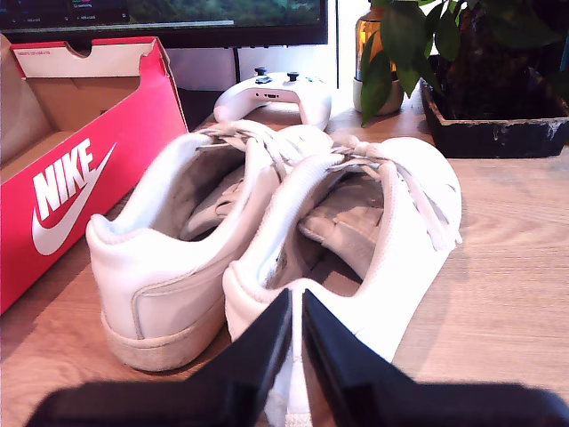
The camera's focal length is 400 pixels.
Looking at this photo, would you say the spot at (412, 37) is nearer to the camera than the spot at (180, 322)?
nope
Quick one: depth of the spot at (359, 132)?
about 489 millimeters
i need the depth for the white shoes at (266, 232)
about 214 millimeters
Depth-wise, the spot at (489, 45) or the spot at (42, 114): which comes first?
the spot at (489, 45)
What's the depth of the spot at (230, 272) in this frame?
about 191 millimeters
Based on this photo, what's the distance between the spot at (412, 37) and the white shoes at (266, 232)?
about 306 millimeters
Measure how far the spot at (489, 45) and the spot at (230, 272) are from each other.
about 384 millimeters
